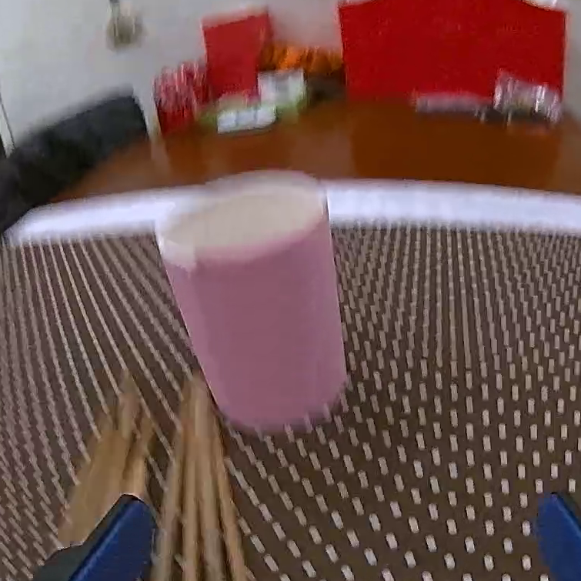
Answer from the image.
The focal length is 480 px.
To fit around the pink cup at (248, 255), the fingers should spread 3.1 inches.
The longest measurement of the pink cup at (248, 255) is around 5.5 inches.
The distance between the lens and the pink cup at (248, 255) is 7.4 inches.
